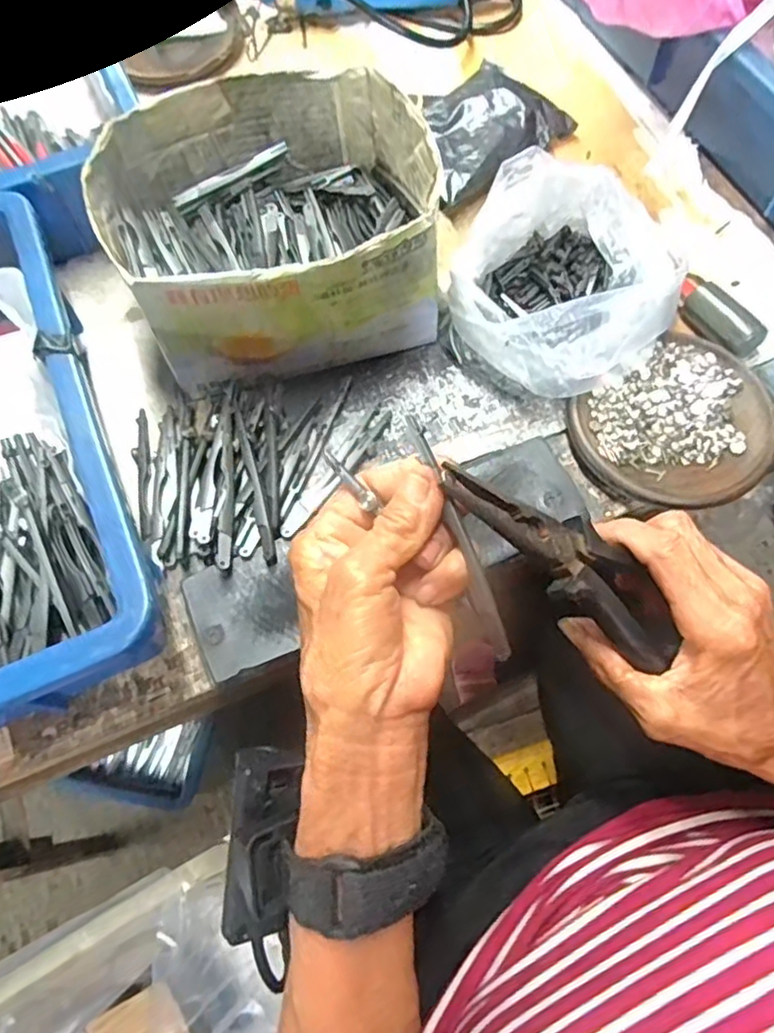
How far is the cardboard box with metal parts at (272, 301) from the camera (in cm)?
37.5
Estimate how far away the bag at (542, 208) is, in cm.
37.1
